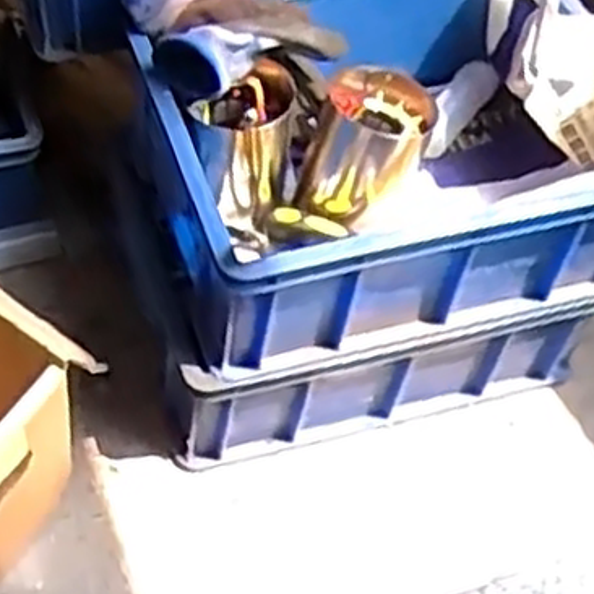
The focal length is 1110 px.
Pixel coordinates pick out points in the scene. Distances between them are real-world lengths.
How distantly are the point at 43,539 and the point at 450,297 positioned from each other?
383 millimetres

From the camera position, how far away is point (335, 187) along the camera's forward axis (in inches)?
37.30

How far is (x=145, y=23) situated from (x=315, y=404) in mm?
365

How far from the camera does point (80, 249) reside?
1.156 metres

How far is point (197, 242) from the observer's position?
875 mm

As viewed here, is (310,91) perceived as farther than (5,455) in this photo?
Yes

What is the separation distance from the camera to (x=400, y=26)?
1.044m

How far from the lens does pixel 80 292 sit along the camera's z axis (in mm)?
1099

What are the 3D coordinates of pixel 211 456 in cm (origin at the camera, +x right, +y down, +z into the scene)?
(-7.5, 13.8, 98.5)

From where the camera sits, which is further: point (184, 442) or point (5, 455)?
point (184, 442)

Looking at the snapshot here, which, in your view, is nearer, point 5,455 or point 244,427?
point 5,455

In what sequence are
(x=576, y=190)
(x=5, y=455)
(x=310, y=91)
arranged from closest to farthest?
(x=5, y=455)
(x=576, y=190)
(x=310, y=91)

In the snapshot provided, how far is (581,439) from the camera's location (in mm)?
1092

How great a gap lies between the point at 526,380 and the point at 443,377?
8.8cm

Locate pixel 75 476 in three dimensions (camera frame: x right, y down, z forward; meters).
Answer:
(-0.193, 0.155, 0.970)

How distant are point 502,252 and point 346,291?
0.136 meters

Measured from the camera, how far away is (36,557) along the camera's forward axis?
90.7cm

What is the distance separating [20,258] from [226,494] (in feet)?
1.026

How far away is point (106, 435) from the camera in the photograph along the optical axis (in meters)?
0.990

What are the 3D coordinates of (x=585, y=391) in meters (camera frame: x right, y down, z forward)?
(0.270, 0.087, 1.103)

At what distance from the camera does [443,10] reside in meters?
1.045

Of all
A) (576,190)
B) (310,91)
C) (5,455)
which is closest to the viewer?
(5,455)

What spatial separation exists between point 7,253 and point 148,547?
1.044 ft
